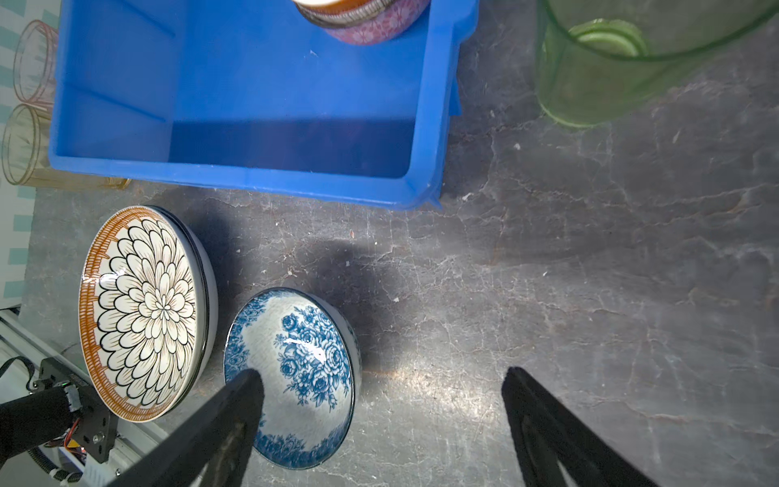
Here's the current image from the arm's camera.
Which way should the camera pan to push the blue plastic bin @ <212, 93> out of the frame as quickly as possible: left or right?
right

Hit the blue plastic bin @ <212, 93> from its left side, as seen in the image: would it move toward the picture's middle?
yes

